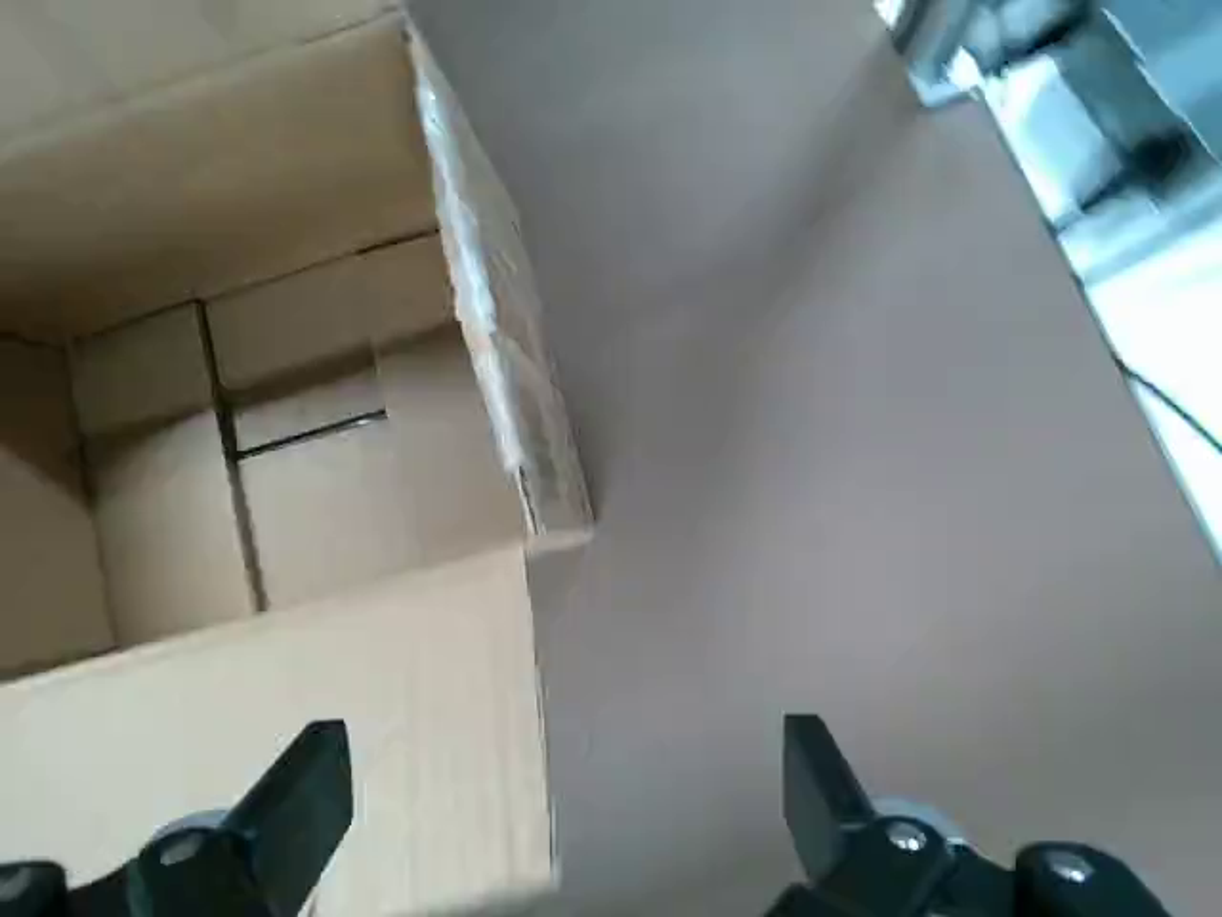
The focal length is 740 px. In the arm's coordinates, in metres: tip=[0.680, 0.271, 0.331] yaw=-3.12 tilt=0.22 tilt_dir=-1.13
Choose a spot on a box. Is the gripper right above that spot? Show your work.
Box: pixel (289, 440)
Where the gripper would land: (648, 590)
Error right in the picture ≈ -0.241 m
Error up in the picture ≈ 0.100 m
Picture right, in the arm's axes = (cos(yaw), sin(yaw)) = (cos(-3.12), sin(-3.12)) = (-1.000, -0.022)
Picture up, in the arm's axes = (-sin(yaw), cos(yaw)) = (0.022, -1.000)
Move = error right * picture right + error up * picture up = -0.241 * (-1.000, -0.022) + 0.100 * (0.022, -1.000) = (0.243, -0.095) m
Goal = tip + move = (0.680, 0.271) + (0.243, -0.095) = (0.923, 0.176) m
Distance to move = sqrt(0.243^2 + (-0.095)^2) = 0.261 m
Lined up (within 0.02 m)? 0.261 >= 0.02, so no
